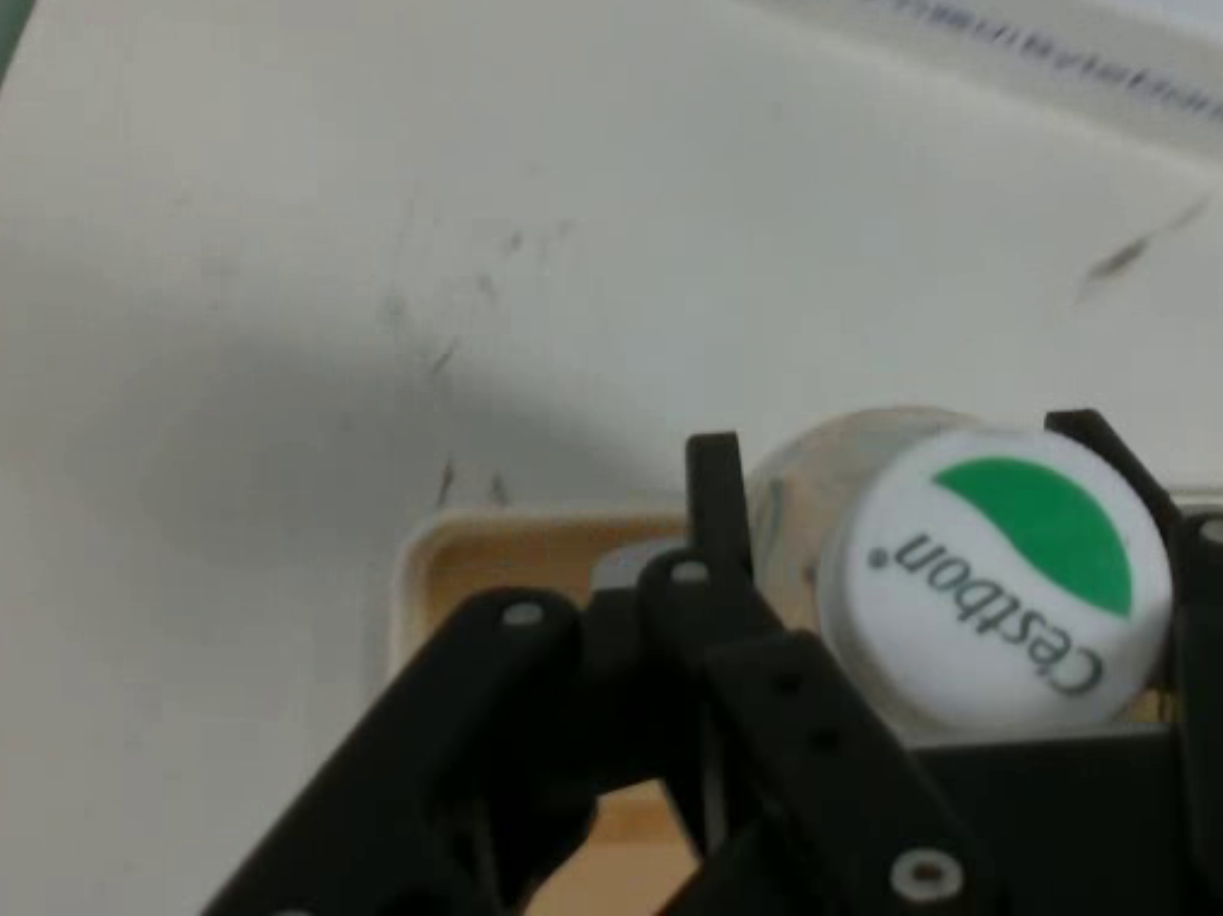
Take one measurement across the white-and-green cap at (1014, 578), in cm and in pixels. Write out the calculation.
Actual size ≈ 3.4 cm
Edge pixels: (820, 586), (1169, 572)
Apparent size = √((1169 − 820)² + (586 − 572)²) = 349 px
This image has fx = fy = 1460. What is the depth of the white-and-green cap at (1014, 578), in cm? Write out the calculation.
Depth = focal length × actual size / apparent size = 1460 × 3.4 / 349 = 14.2 cm
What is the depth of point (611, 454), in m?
0.448
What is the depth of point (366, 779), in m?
0.115
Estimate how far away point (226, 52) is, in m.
0.476
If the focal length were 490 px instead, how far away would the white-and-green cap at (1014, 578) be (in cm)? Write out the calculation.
Depth = focal length × actual size / apparent size = 490 × 3.4 / 349 = 4.8 cm
